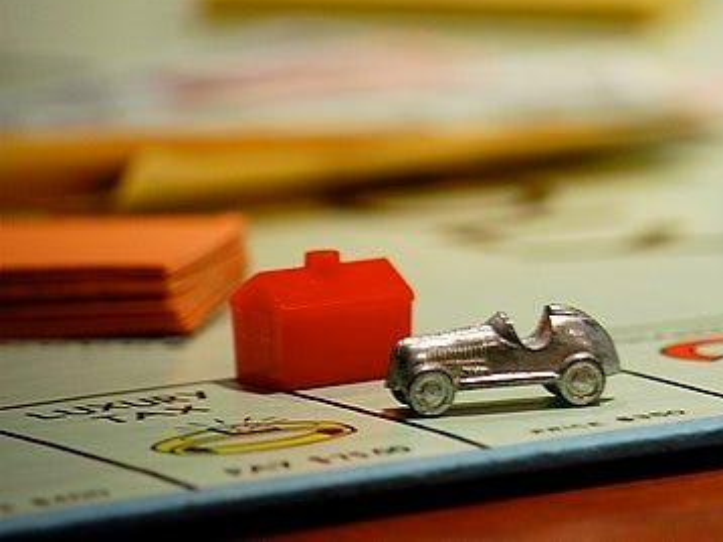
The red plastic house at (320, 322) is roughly 2.2 cm across.
